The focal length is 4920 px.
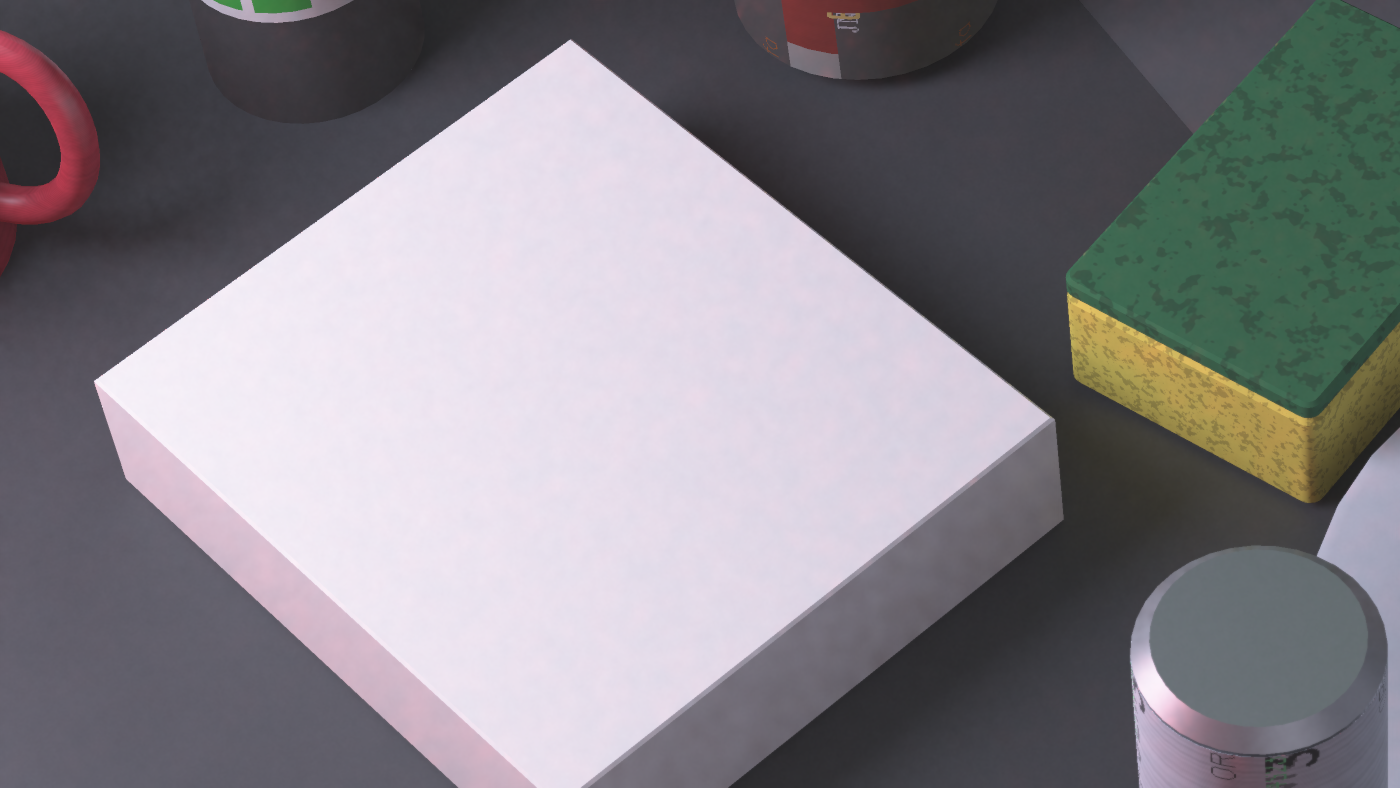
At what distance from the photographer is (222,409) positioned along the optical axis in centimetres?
120.4

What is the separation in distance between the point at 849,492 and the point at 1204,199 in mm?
123

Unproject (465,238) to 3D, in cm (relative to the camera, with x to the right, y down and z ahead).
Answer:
(-5.9, -3.9, 123.0)

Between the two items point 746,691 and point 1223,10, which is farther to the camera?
point 1223,10

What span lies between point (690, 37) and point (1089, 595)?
0.710 feet

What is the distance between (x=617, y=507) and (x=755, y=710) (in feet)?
0.196

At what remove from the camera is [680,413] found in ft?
3.897

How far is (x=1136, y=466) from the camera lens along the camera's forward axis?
1.215 meters

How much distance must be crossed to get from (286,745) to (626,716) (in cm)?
10.1

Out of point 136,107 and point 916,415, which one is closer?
point 916,415

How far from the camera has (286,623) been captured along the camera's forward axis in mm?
1209

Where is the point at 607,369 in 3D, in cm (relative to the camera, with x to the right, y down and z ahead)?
(-2.3, -0.6, 119.9)

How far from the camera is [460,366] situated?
1205 millimetres

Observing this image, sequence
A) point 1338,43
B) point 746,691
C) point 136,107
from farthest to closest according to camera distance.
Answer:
point 136,107, point 1338,43, point 746,691

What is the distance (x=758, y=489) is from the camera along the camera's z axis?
117.1cm

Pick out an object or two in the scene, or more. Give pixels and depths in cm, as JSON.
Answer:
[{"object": "box", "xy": [583, 448], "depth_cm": 118.4}]

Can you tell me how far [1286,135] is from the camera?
4.011ft

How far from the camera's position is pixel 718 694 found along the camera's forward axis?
3.741 ft
